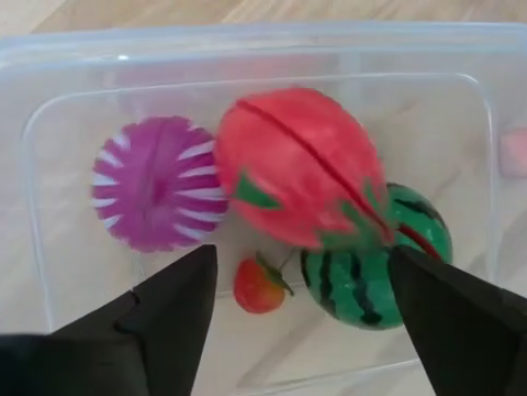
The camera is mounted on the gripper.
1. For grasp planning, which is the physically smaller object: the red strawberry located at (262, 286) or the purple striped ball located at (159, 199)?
The red strawberry.
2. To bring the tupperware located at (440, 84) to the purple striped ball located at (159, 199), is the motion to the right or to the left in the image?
Left.
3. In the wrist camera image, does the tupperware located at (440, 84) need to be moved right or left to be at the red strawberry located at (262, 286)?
Left.
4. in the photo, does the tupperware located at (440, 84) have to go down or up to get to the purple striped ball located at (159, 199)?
Down.
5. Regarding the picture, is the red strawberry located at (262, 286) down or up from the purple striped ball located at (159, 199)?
Down.
